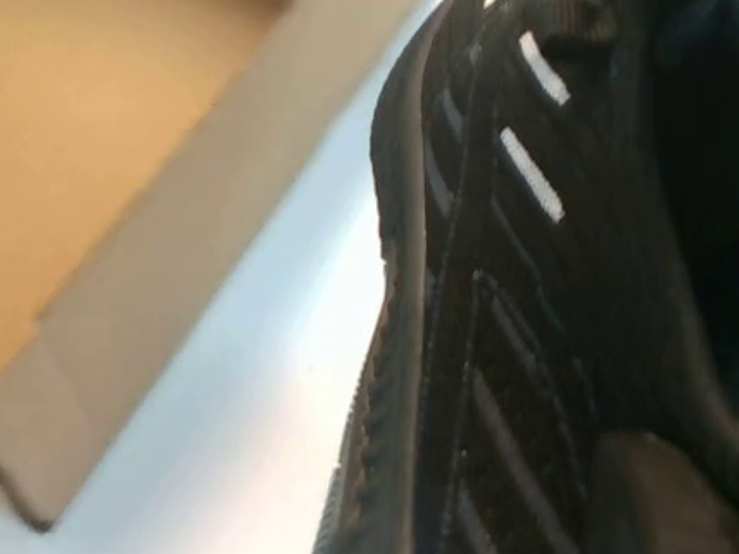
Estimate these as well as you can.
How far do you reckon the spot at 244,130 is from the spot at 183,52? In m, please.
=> Approximately 0.143 m.
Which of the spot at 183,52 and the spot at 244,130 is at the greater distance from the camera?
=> the spot at 183,52
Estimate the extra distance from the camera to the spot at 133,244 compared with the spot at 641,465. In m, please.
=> 0.211 m.
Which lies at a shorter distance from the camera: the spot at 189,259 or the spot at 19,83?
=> It's the spot at 189,259.
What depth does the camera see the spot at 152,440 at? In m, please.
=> Its depth is about 0.395 m.
